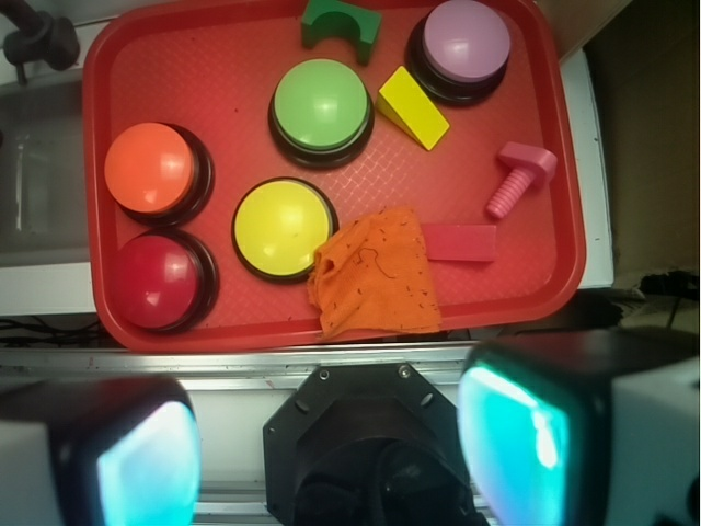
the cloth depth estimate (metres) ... 0.269
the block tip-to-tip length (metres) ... 0.054
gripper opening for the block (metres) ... 0.029
